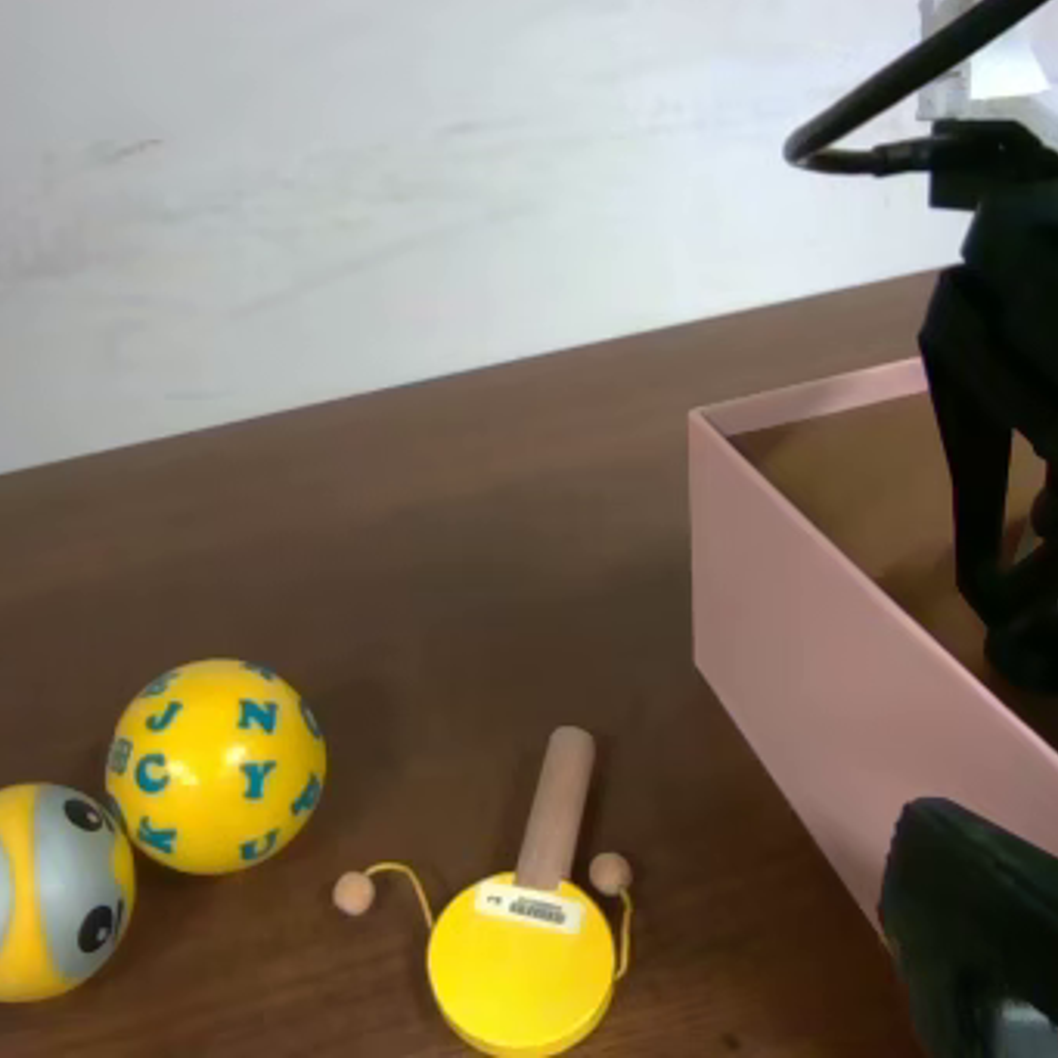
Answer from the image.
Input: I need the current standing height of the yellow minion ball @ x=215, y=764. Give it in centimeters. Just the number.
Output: 6.6
